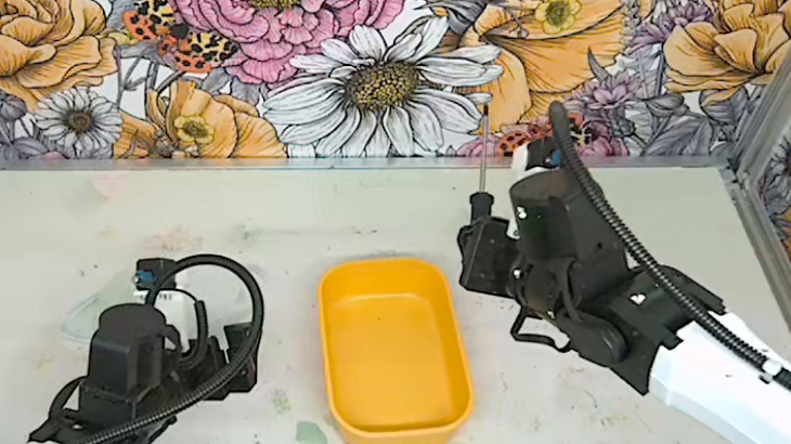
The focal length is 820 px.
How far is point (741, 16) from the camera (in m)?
1.094
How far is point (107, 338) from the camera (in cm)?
67.6
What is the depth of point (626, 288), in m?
0.585
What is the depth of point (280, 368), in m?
1.017
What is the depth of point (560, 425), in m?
0.969
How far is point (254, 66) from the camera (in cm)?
114.7
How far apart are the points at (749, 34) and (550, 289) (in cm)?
69.6
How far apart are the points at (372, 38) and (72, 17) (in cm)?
40.0
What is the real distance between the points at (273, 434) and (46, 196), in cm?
51.6
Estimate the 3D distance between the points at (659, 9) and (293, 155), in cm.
55.4
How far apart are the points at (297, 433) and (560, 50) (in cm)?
62.2
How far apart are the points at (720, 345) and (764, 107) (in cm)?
80.9
